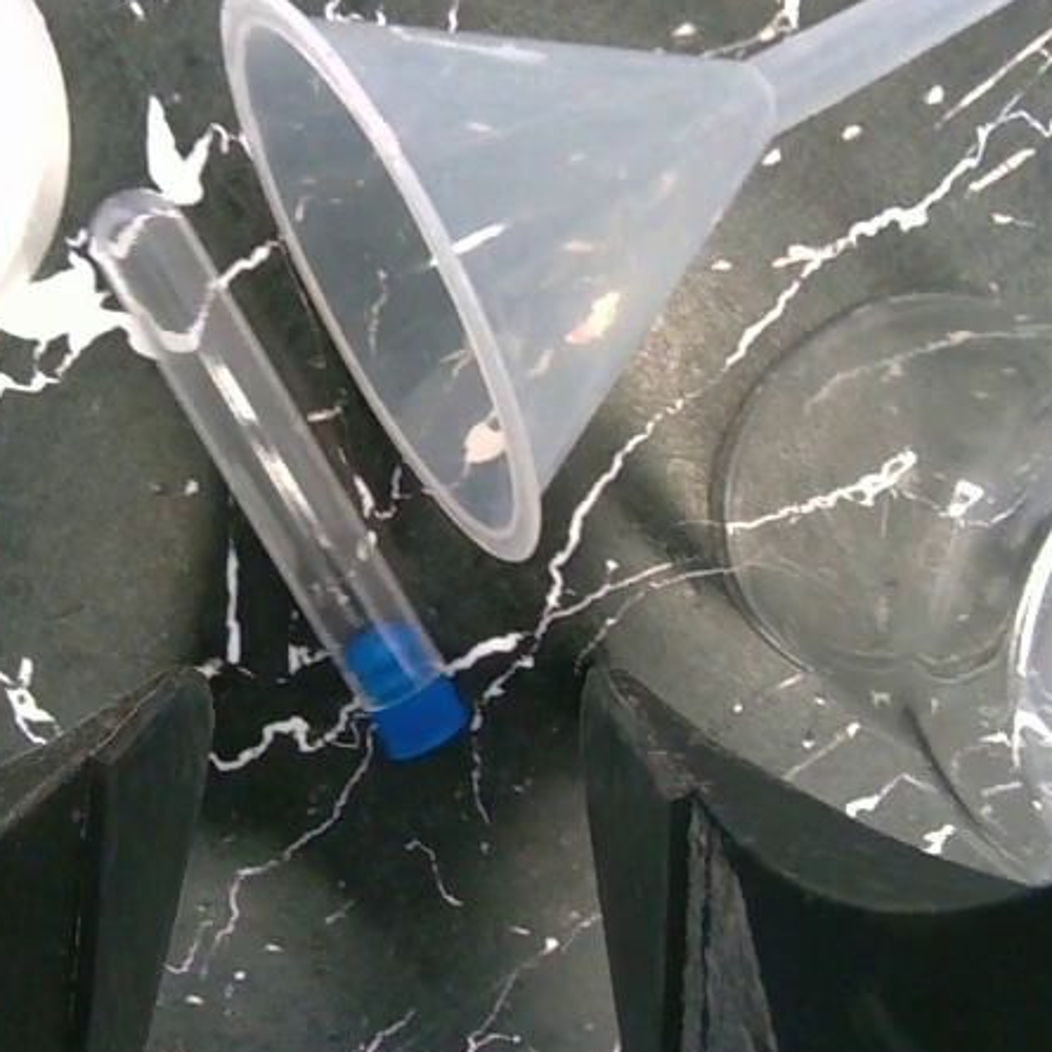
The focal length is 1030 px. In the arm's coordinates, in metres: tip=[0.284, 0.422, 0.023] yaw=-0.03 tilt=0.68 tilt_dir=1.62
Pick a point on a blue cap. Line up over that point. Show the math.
Blue cap: at (421, 717)
Spot straight below the gripper: (387, 689)
Offset right in the picture: about 0.005 m
Offset up in the picture: about -0.004 m
Picture right, in the arm's axes = (cos(yaw), sin(yaw)) = (cos(-0.03), sin(-0.03)) = (1.000, -0.030)
Picture up, in the arm's axes = (-sin(yaw), cos(yaw)) = (0.030, 1.000)
Move = offset right * picture right + offset up * picture up = 0.005 * (1.000, -0.030) + (-0.004) * (0.030, 1.000) = (0.005, -0.004) m
Target = tip + move = (0.284, 0.422) + (0.005, -0.004) = (0.289, 0.418) m
Length of the move = sqrt(0.005^2 + (-0.004)^2) = 0.006 m
Lined up to begin with (within 0.02 m)? 0.006 < 0.02, so yes
